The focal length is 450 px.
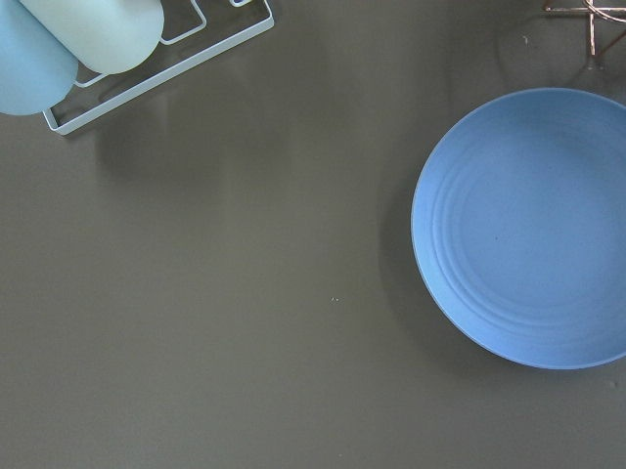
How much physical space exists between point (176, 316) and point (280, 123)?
19.6 centimetres

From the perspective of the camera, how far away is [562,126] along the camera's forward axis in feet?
1.270

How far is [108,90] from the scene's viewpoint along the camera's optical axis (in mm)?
426

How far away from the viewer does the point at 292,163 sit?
409 millimetres

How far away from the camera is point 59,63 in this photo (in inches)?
12.98

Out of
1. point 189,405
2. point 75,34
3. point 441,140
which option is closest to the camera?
point 75,34

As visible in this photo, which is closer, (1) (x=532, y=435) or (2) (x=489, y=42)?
(1) (x=532, y=435)

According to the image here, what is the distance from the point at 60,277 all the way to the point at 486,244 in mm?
382

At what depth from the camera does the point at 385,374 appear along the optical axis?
0.388m

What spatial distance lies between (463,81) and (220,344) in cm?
31.7

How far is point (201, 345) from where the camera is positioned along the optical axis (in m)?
0.402

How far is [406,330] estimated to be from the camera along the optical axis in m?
0.391

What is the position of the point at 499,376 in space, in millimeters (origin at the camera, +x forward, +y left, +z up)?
(383, -156, -118)

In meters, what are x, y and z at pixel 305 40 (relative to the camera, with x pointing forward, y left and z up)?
(0.417, 0.007, 0.180)

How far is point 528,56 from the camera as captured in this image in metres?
0.401

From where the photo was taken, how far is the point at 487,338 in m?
0.370

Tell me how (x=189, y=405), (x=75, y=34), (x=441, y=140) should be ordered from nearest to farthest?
(x=75, y=34), (x=441, y=140), (x=189, y=405)

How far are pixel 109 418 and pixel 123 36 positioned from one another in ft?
1.041

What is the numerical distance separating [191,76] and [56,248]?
20.2 centimetres

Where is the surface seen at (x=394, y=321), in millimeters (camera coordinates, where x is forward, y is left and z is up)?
(392, -70, -73)

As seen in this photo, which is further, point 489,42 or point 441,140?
point 489,42
